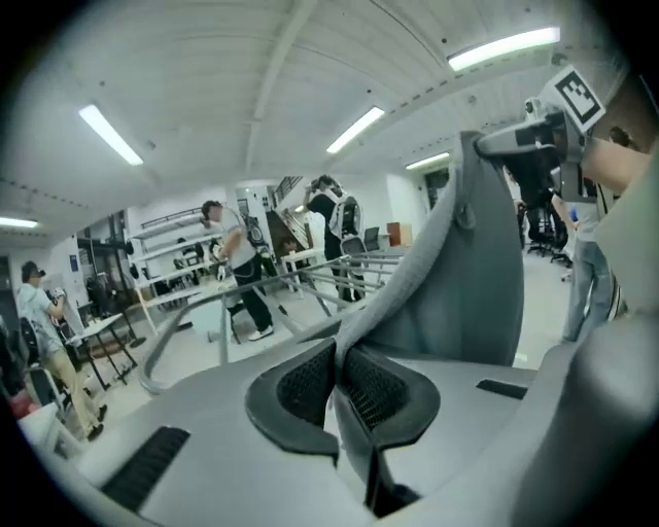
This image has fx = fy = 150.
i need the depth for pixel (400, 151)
346.2 cm
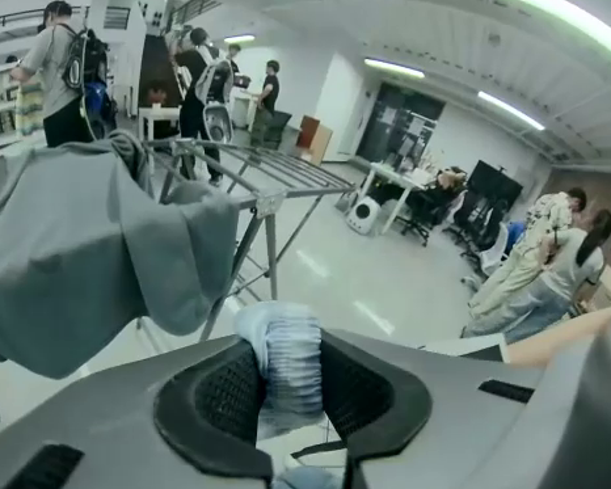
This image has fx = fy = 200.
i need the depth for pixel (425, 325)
151.9 cm
